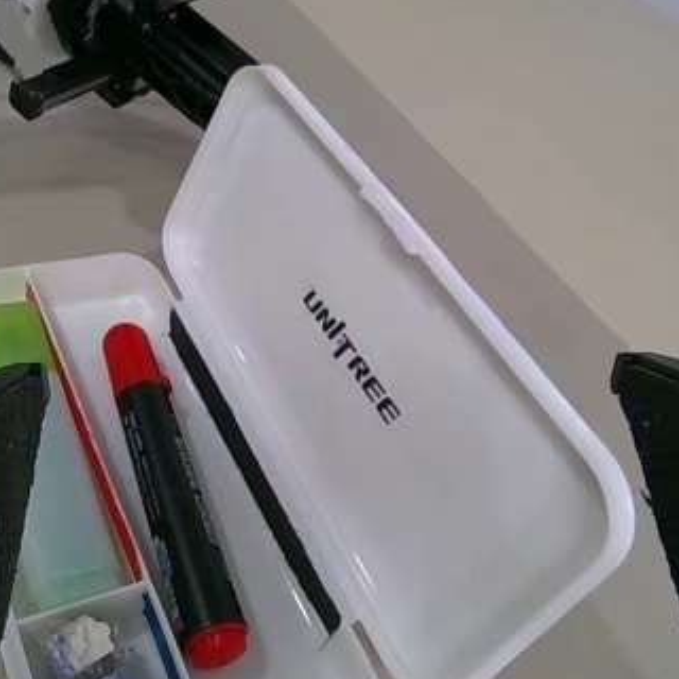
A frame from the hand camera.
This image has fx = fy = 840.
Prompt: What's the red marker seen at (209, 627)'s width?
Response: 1.6 cm

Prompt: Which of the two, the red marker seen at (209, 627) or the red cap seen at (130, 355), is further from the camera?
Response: The red cap

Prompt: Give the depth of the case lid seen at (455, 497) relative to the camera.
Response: 22.1 cm

